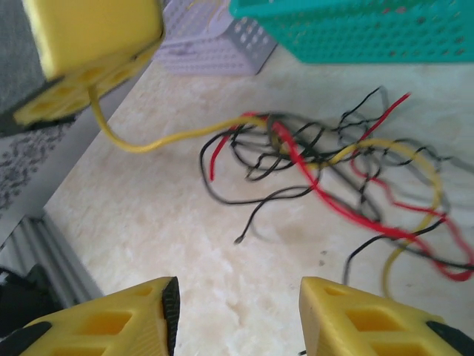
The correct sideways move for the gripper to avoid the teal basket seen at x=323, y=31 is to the left.
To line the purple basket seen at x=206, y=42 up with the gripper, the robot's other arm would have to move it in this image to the right.
